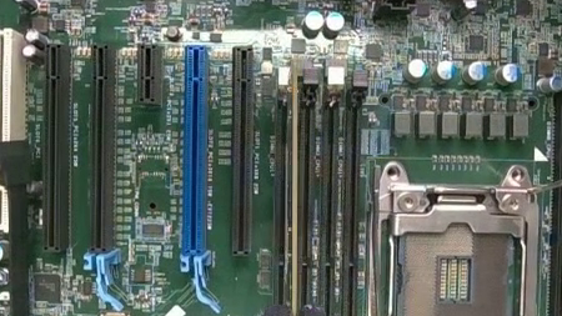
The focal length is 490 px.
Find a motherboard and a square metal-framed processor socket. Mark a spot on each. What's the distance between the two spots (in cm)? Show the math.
Motherboard: at (257, 134), depth ≈ 21.9 cm
Square metal-framed processor socket: at (457, 246), depth ≈ 21.7 cm
Difference in the image plane ≈ 10.2 cm
Depth difference = 21.9 − 21.7 = 0.2 cm
Straight-line distance = √(difference in the image plane² + depth difference²) = √(10.2² + 0.2²) = 10.2 cm
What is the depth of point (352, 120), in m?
0.218
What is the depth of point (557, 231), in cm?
21.8
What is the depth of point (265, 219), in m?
0.220
